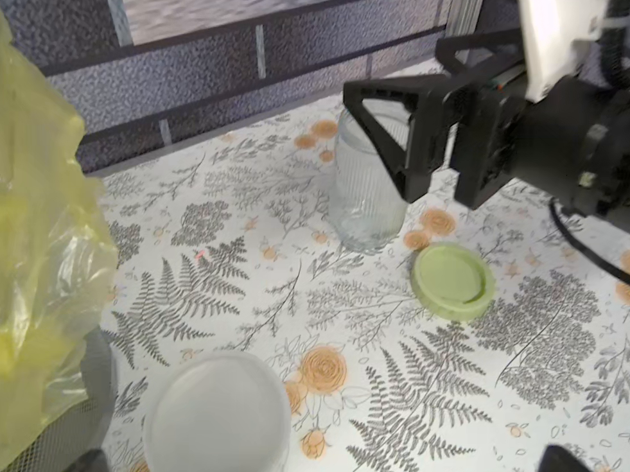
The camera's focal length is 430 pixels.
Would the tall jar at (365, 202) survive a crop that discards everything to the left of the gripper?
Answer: yes
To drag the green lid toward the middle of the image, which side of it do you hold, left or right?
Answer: left
